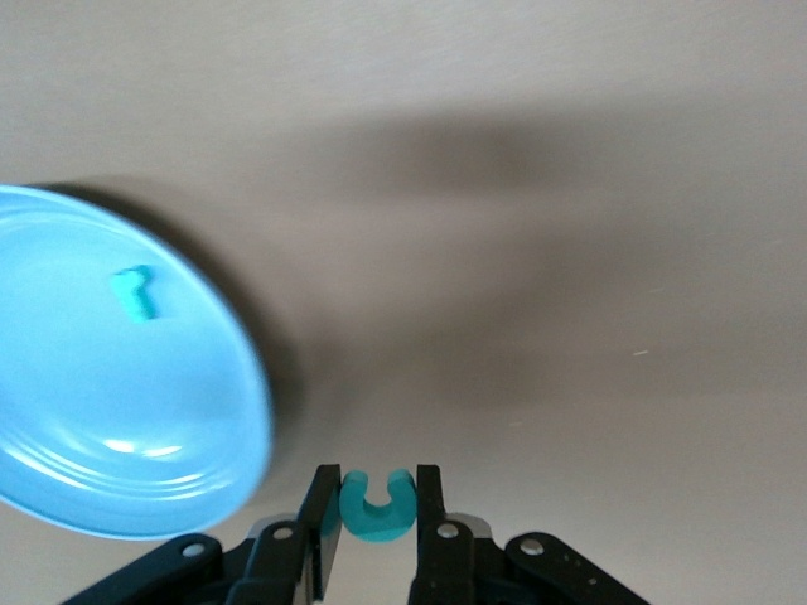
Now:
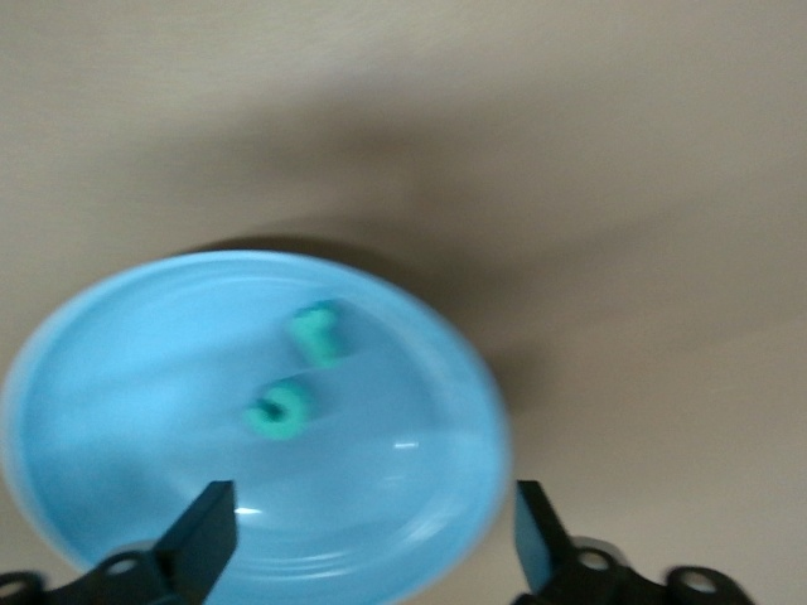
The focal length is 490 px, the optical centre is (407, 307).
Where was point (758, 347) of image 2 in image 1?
[544, 391]
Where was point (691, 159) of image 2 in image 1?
[473, 195]
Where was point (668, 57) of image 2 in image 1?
[449, 96]
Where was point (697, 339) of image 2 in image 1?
[483, 369]
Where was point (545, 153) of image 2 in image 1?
[334, 162]
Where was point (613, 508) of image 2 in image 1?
hidden
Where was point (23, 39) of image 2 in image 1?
out of view
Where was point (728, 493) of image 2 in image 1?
[516, 527]
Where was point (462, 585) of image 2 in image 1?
hidden
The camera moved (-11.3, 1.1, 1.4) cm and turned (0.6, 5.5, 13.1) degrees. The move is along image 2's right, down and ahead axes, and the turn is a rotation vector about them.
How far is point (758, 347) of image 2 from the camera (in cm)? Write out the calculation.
In image 1: (544, 391)
Lens distortion: small
Corrected for the turn = (544, 391) rotated by (-0.6, -5.5, -13.1) degrees = (511, 367)
Shift in x = 511 − 758 = -247 px
Pixels from centre = 511 − 407 = 104 px
Depth = (focal length × move right − pixels from centre × move ahead) / shift = (490 × (-11.3) − 104 × 1.4) / (-247) = (-5537 − 145.6) / (-247) = -5682.6 / (-247) = 23.0 cm
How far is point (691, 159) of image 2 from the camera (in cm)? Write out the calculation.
In image 1: (473, 195)
Lens distortion: small
Corrected for the turn = (473, 195) rotated by (-0.6, -5.5, -13.1) degrees = (400, 194)
Shift in x = 400 − 691 = -291 px
Pixels from centre = 400 − 407 = -7 px
Depth = (focal length × move right − pixels from centre × move ahead) / shift = (490 × (-11.3) − (-7) × 1.4) / (-291) = (-5537 − (-9.8)) / (-291) = -5527.2 / (-291) = 19.0 cm
